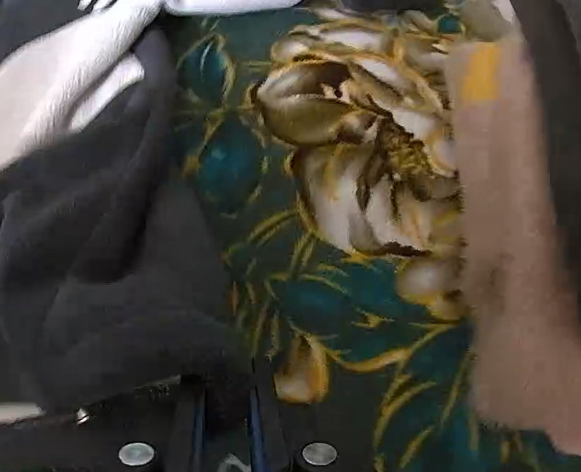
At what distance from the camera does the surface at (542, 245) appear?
12.5 centimeters.
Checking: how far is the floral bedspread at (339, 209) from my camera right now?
21.9 centimeters.
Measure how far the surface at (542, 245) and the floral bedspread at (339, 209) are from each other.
11.1 centimeters.
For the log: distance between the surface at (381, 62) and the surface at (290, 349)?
17.9 centimeters.
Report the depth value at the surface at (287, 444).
7.8 centimeters.
